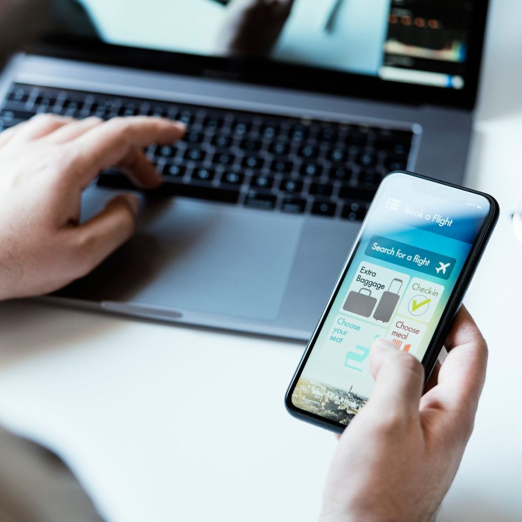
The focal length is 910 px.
### Give me the direct distance from the laptop key at (173, 189) to the laptop trackpad at (199, 259).
1) 3.4 centimetres 2) 11.4 centimetres 3) 6.2 centimetres 4) 20.9 centimetres
3

### The spot at pixel (227, 52) and the smartphone: which is further from the camera?
1) the smartphone 2) the spot at pixel (227, 52)
2

### Estimate how far from the lens the spot at pixel (265, 363) is.
1) 51.4 centimetres 2) 99.3 centimetres
1

### Guess how far the laptop key at (173, 189) is from the lens.
1) 112.1 centimetres 2) 58.6 centimetres
2

### Say whether the laptop trackpad is located less than 88 centimetres from the camera that shot this.
1) Yes 2) No
1

### Estimate the distance from the camera to the spot at pixel (506, 226).
1) 27.3 centimetres 2) 111.4 centimetres 3) 55.1 centimetres
3

